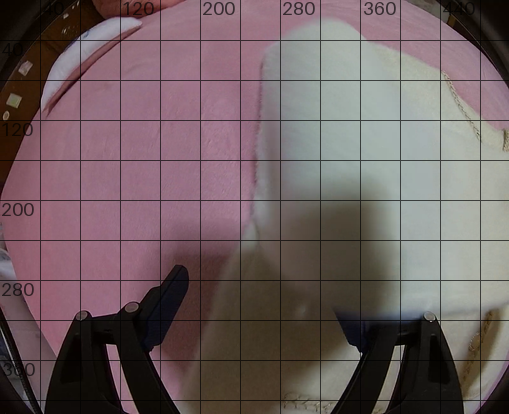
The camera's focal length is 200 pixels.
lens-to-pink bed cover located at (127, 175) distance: 0.143 m.
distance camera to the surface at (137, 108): 0.166 m.
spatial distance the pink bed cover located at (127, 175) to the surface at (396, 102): 0.237 m.
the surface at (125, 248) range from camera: 0.130 m.
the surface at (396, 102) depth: 0.109 m.
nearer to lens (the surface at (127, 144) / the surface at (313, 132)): The surface at (313, 132).
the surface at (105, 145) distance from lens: 0.164 m.
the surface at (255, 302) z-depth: 0.110 m.
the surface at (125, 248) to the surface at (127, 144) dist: 0.100 m.
